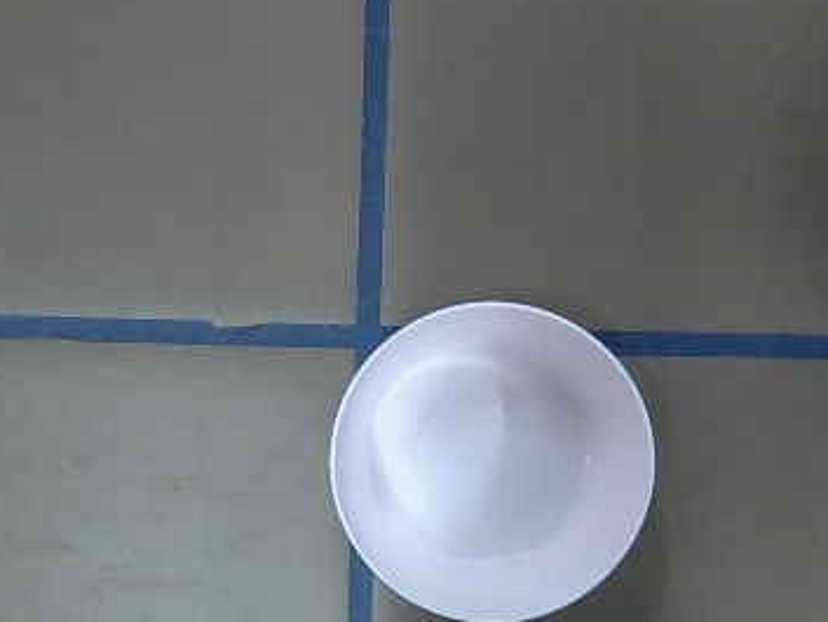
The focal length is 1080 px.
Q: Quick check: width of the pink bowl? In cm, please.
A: 12.7cm
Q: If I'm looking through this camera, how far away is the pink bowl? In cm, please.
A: 44.6cm
